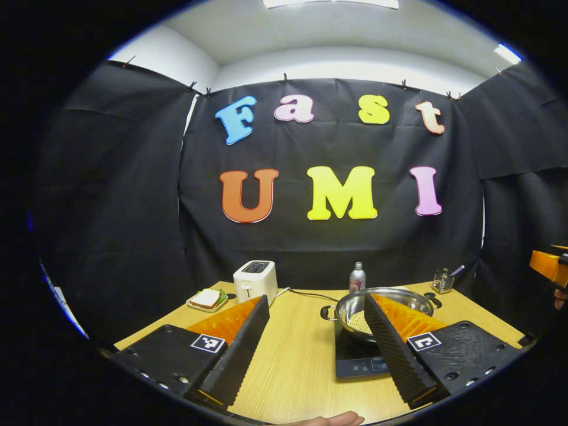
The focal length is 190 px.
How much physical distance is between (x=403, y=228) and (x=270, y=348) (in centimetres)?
81.4

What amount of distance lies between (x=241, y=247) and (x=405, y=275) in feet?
2.769

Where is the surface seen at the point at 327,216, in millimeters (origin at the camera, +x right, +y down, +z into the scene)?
(209, 18, 893)

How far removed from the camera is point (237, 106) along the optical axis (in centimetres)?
97.1

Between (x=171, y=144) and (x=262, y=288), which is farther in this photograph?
(x=171, y=144)

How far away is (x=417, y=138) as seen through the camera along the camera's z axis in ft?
2.654

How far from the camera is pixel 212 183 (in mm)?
965

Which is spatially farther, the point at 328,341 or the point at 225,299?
the point at 225,299

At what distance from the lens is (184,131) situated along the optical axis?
3.280 feet

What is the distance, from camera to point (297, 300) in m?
0.680

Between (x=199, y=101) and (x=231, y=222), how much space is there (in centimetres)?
99.2

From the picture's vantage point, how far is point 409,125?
0.829 meters

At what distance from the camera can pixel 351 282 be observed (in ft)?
1.986

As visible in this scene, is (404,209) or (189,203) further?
(189,203)

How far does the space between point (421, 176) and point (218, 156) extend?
43.63 inches

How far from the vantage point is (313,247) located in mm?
888

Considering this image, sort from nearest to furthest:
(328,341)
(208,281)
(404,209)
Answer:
(328,341)
(404,209)
(208,281)

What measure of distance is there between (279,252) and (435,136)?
120.7 centimetres

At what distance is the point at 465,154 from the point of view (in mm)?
693

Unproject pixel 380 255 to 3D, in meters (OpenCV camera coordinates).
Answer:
(0.457, 0.233, 0.798)

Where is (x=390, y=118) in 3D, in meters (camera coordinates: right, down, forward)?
(0.592, -0.653, 0.855)

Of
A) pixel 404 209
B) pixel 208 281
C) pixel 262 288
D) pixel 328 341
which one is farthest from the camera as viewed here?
pixel 208 281

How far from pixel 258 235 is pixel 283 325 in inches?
20.47
